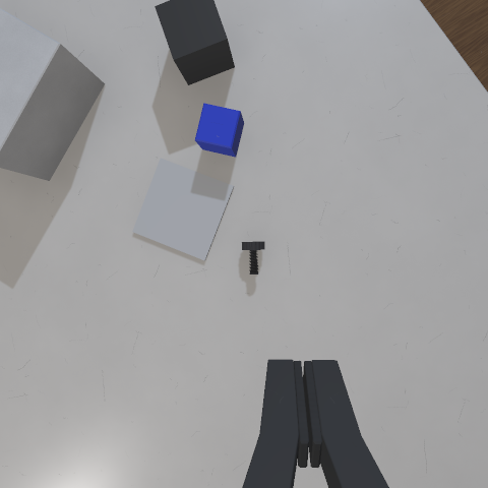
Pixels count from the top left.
According to the wrist camera, the cube at <220, 129> sits relative to the claw's center line at 1.5 in up.
Relative to my fingers, the tile at <183, 208> is on my left.
Pointing the TCP at the box at <6, 89> means moving it in the image up.
